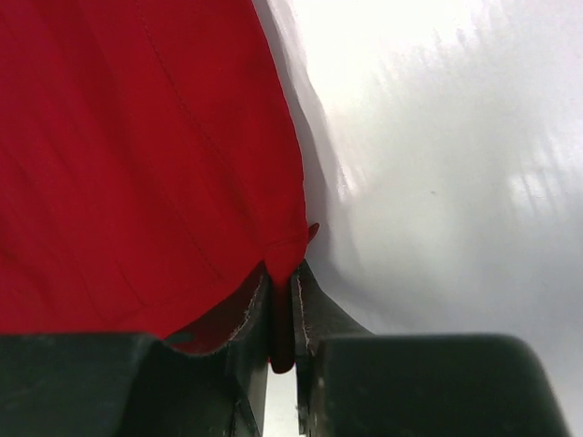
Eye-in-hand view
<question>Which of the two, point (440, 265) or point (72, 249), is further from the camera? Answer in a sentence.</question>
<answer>Point (72, 249) lies farther out.</answer>
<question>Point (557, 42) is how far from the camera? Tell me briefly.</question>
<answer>Roughly 94 mm.</answer>
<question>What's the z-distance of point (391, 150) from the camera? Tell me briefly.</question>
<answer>121 mm from the camera.</answer>
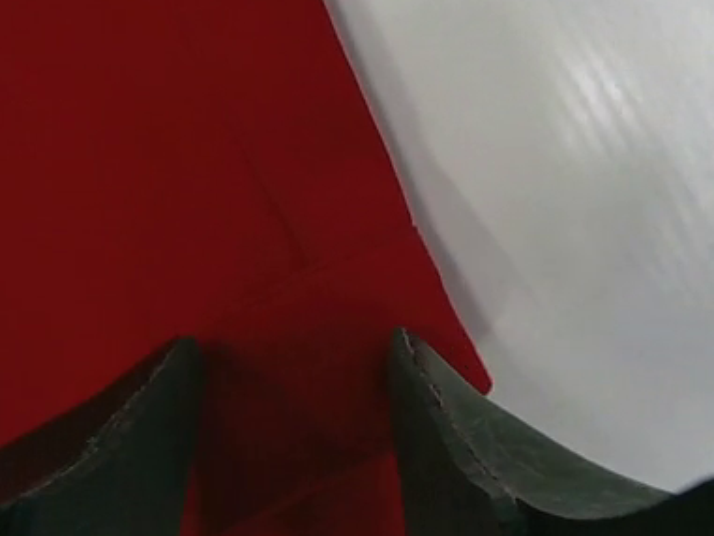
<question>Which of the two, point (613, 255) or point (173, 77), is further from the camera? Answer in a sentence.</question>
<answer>Point (613, 255) lies farther out.</answer>
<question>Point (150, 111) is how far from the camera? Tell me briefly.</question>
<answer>Roughly 157 mm.</answer>
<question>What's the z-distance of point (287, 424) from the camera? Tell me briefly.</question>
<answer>165 mm from the camera.</answer>
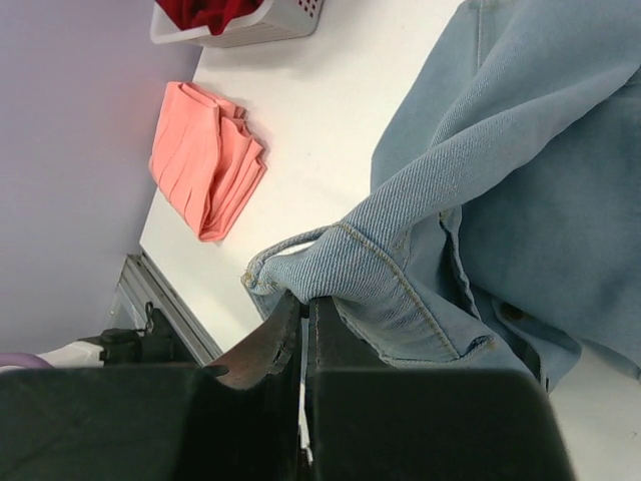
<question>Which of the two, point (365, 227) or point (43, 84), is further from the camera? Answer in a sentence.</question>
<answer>Point (43, 84) lies farther out.</answer>
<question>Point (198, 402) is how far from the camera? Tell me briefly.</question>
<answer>Roughly 33 mm.</answer>
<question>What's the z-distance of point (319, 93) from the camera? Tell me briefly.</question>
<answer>517 mm from the camera.</answer>
